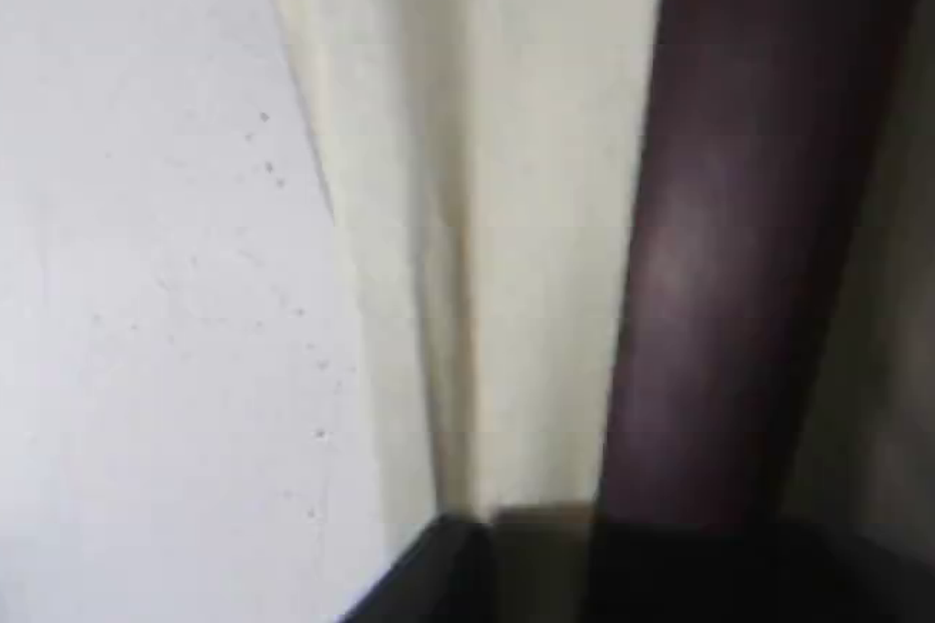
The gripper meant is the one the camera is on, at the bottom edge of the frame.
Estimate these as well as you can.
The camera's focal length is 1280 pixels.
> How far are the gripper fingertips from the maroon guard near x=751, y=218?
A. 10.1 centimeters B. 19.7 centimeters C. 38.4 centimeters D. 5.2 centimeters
D
